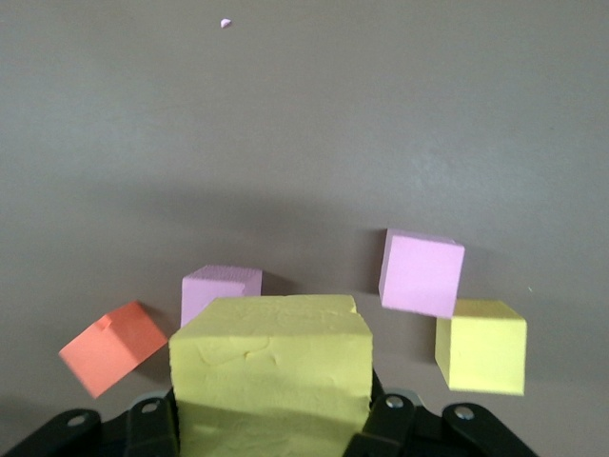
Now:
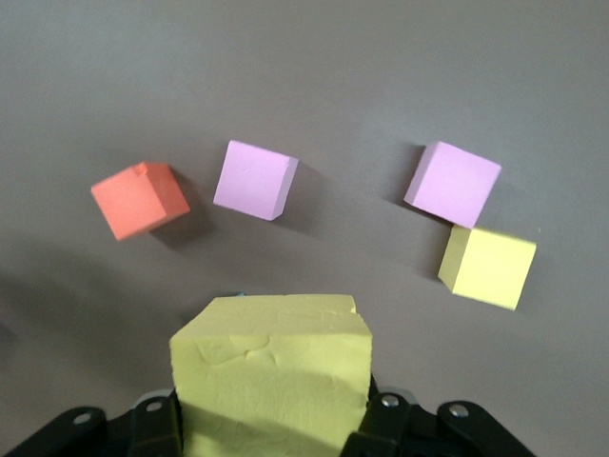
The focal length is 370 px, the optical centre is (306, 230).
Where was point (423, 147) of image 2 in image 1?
[384, 231]
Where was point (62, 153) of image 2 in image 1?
[33, 310]
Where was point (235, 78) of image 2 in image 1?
[181, 203]
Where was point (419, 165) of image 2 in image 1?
[384, 251]
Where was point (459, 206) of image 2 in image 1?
[431, 298]
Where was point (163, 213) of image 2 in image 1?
[134, 362]
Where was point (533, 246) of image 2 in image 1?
[522, 323]
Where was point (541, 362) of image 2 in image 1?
[576, 431]
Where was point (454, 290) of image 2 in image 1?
[450, 386]
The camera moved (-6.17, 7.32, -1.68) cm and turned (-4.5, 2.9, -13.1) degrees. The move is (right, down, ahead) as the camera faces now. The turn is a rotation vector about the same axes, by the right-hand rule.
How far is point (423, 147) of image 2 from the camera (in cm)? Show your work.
Match in image 1: (384, 231)
Lens distortion: small
Without the rotation = (384, 231) rotated by (4.5, -2.9, 13.1) degrees = (366, 218)
Disparity in y = 218 − 147 = 71 px
Pixels from centre = 218 − 230 = -12 px
Depth = (focal length × move down − pixels from centre × move ahead) / disparity = (370 × 7.32 − (-12) × (-1.68)) / 71 = (2708.4 − 20.16) / 71 = 2688.24 / 71 = 37.9 cm
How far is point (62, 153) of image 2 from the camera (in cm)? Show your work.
Match in image 1: (33, 310)
Lens distortion: small
Without the rotation = (33, 310) rotated by (4.5, -2.9, 13.1) degrees = (-3, 215)
Disparity in x = -3 − 62 = -65 px
Pixels from centre = -3 − 306 = -309 px
Depth = (focal length × move right − pixels from centre × move ahead) / disparity = (370 × (-6.17) − (-309) × (-1.68)) / (-65) = (-2282.9 − 519.12) / (-65) = -2802.02 / (-65) = 43.1 cm
